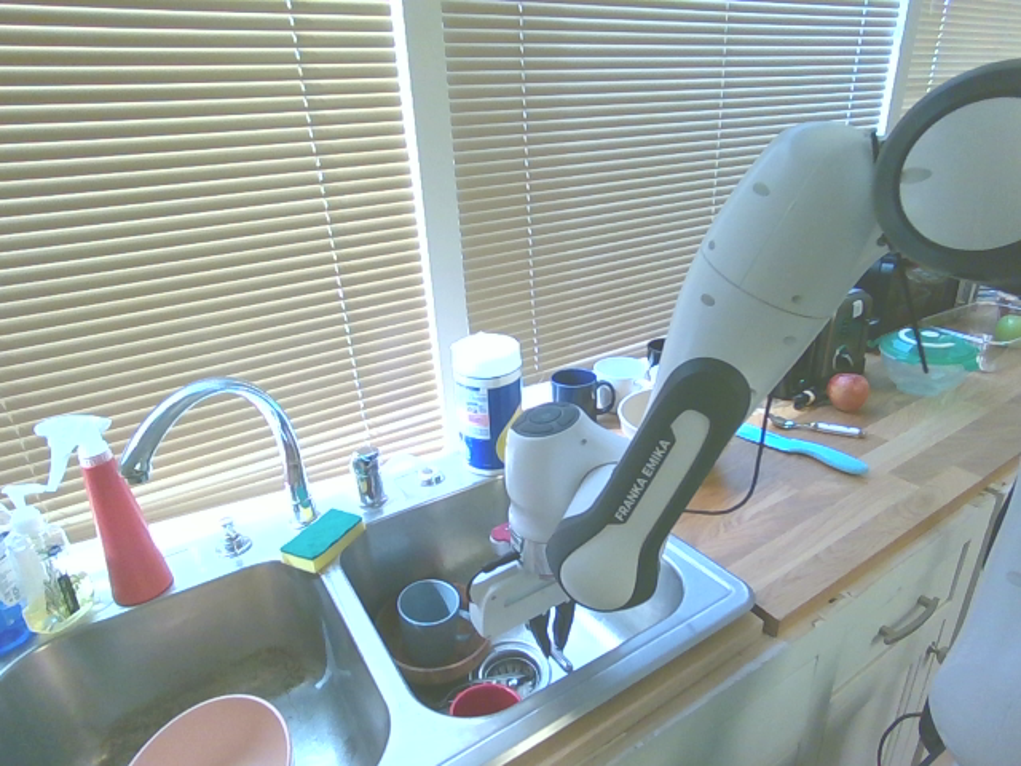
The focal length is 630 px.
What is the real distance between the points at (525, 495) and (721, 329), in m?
0.27
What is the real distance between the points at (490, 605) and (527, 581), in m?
0.05
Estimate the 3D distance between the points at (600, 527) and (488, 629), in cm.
24.5
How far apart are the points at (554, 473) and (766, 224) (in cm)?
29.9
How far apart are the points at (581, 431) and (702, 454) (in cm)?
16.1
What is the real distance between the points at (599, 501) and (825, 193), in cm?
27.3
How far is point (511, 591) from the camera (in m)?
0.67
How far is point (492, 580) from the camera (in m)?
0.67
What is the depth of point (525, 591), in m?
0.69
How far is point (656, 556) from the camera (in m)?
0.51
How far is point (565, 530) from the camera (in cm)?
53.2
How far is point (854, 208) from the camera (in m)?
0.39
